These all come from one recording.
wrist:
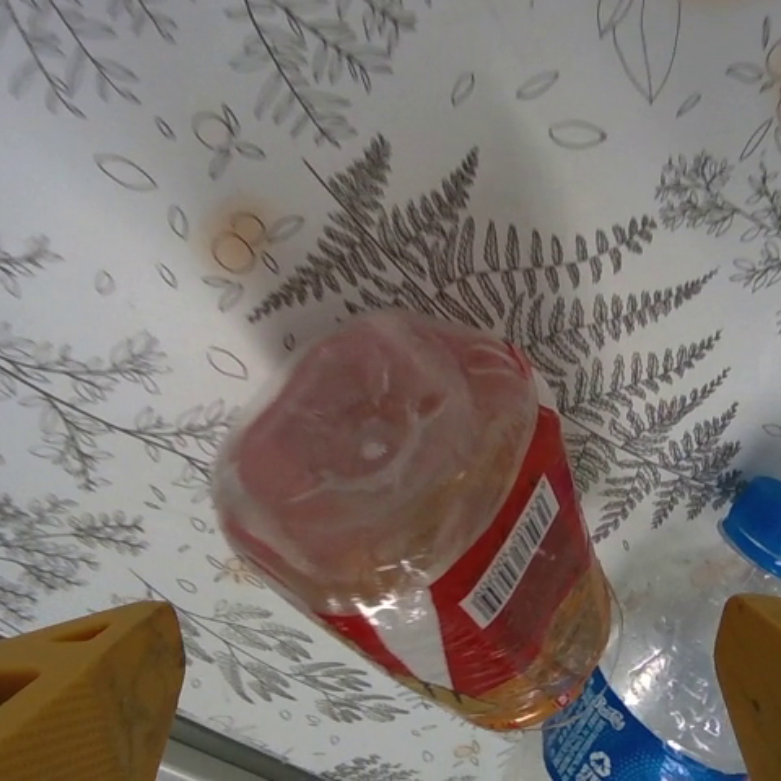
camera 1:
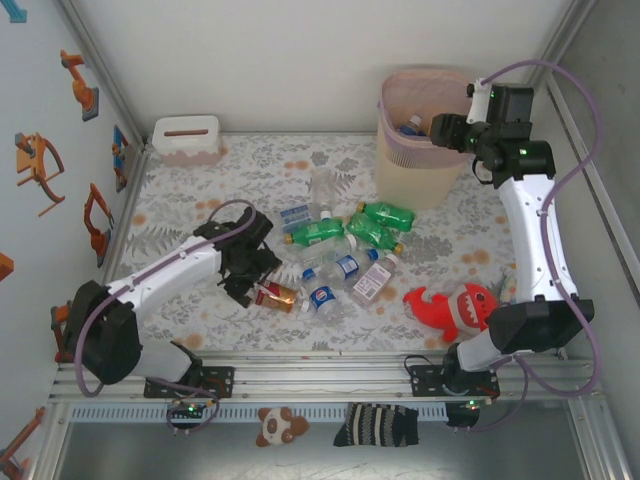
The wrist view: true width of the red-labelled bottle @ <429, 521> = 5 centimetres
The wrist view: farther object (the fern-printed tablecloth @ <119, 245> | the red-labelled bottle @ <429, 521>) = the fern-printed tablecloth
